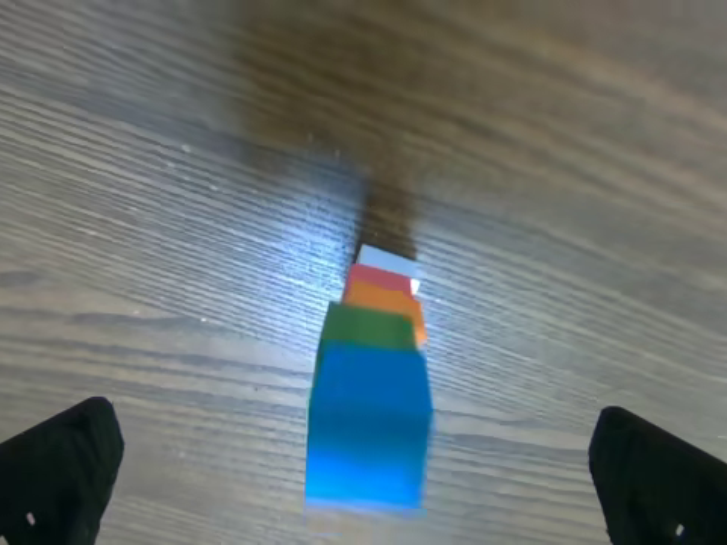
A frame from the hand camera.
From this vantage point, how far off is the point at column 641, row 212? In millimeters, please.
About 213mm.
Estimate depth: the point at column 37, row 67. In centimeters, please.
Around 20.1cm.
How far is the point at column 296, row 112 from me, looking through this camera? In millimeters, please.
I'd estimate 204mm.
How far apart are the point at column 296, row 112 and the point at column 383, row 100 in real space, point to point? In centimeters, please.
My estimate is 3.6cm.
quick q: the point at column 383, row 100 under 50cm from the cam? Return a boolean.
True
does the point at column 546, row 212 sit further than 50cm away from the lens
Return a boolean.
False
